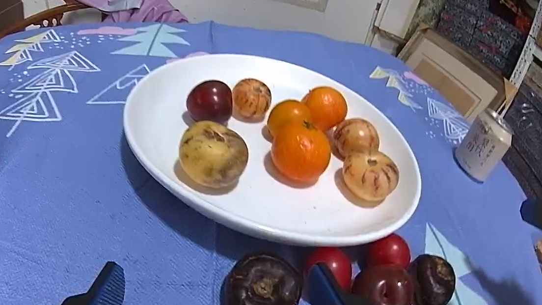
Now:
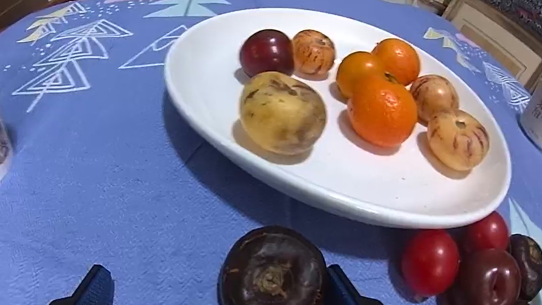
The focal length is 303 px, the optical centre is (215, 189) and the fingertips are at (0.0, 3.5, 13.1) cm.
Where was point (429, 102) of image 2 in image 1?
[349, 142]
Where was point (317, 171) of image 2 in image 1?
[237, 201]
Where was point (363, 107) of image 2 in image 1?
[281, 150]
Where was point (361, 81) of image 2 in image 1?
[284, 126]
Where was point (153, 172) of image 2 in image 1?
[110, 196]
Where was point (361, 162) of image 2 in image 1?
[278, 193]
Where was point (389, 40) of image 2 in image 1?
[320, 88]
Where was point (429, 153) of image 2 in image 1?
[344, 186]
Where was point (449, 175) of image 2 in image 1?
[360, 204]
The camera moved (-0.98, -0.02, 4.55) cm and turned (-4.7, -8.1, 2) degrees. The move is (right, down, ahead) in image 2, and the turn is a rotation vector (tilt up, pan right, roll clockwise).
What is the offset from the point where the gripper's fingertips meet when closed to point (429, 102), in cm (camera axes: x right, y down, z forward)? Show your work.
Match in image 1: (349, 142)
Lens distortion: too large to triangulate
Depth ≈ 17.2 cm
Right of the camera ≈ 15.5 cm
Down from the camera ≈ -6.3 cm
From the fingertips = (right, down, depth) - fingertips = (15.5, -6.3, 17.2) - (0.0, 3.5, 13.1) = (15.5, -9.8, 4.1) cm
Between the fingers? no
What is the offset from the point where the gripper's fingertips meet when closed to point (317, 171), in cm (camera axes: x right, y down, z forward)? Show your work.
Match in image 1: (237, 201)
Lens distortion: too large to triangulate
Depth ≈ 15.4 cm
Right of the camera ≈ 5.4 cm
Down from the camera ≈ -1.0 cm
From the fingertips = (right, down, depth) - fingertips = (5.4, -1.0, 15.4) - (0.0, 3.5, 13.1) = (5.4, -4.5, 2.3) cm
Between the fingers? no
